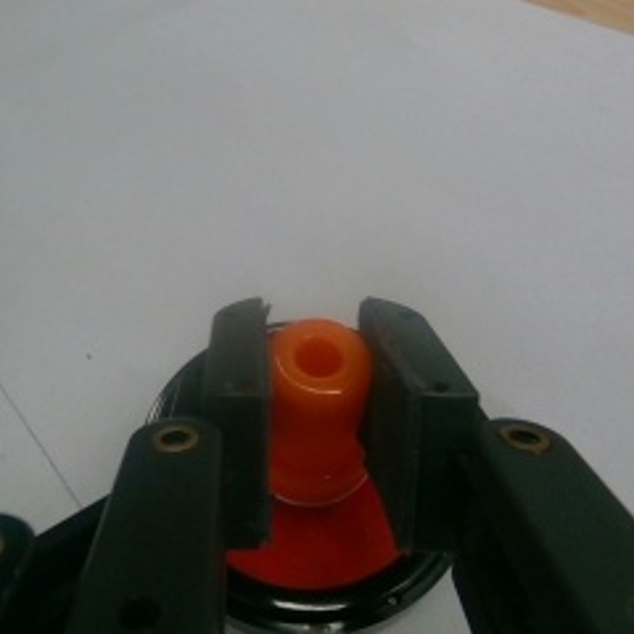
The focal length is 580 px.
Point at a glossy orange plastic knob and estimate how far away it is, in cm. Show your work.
Pixel: (320, 355)
Edges: (320, 320), (320, 505)
Span in the image = 505 - 320 = 185 px
Actual span ~ 3.1 cm
Distance from the camera = focal length * actual span / span in the image = 580 * 3.1 / 185 = 9.7 cm
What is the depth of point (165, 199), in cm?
19.4
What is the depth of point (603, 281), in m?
0.163
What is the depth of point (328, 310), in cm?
15.9
